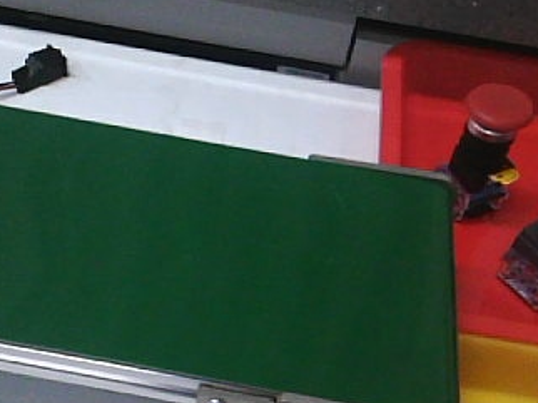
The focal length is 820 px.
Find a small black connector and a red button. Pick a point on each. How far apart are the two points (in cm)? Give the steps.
Small black connector: pixel (44, 66), depth ≈ 55.9 cm
Red button: pixel (500, 107), depth ≈ 46.0 cm
Offset across the image ≈ 27.7 cm
Depth offset = 55.9 - 46.0 = 9.9 cm
Total distance = √(offset across the image² + depth offset²) = √(27.7² + 9.9²) = 29.4 cm
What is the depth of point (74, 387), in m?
0.419
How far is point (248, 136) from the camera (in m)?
0.549
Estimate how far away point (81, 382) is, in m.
0.353
